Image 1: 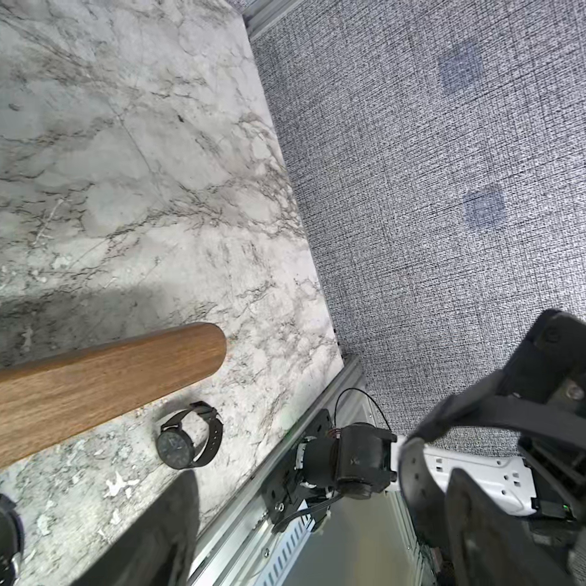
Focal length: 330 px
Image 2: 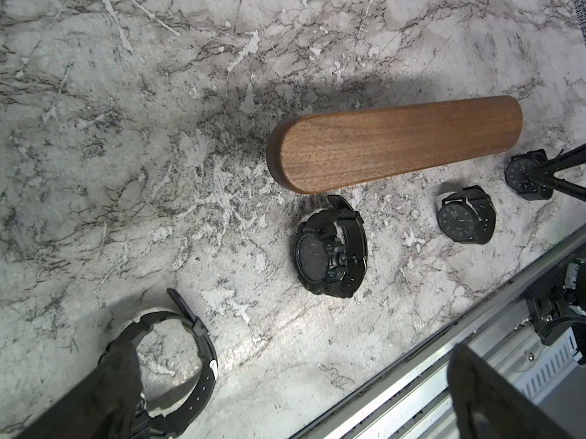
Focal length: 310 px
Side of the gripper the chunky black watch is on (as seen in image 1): left
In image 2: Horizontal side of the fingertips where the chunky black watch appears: right
